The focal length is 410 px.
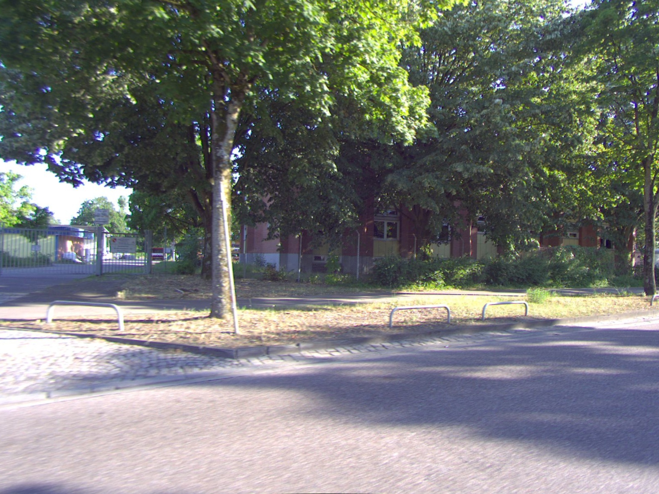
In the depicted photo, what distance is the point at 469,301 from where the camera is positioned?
38.1ft

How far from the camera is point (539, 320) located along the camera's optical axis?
9.44 meters

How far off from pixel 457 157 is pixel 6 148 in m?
14.8

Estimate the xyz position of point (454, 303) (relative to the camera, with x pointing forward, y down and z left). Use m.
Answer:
(11.15, 1.50, -3.45)

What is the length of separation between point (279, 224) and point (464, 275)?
8434 millimetres

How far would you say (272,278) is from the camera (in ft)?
56.1

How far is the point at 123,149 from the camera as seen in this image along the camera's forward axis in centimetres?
1251

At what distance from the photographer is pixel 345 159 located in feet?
56.9

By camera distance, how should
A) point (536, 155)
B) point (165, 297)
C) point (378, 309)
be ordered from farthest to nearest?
1. point (536, 155)
2. point (165, 297)
3. point (378, 309)

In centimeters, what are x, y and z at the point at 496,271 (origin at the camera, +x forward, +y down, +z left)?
(1930, 113, -797)

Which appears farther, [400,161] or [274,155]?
[400,161]

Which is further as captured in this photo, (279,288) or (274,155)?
(274,155)

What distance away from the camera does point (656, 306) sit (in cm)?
1220

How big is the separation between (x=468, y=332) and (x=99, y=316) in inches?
285

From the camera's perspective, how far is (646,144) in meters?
15.6

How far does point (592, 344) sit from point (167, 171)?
15.4m

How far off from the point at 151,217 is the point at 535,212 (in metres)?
31.4

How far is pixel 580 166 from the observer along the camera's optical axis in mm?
18255

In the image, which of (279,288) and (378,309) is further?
(279,288)

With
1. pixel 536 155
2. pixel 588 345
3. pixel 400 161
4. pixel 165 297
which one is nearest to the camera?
pixel 588 345

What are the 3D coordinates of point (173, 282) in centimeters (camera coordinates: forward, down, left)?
(1397, 116, 537)

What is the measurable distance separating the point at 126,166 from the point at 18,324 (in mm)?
9570

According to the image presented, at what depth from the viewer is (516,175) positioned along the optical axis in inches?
552
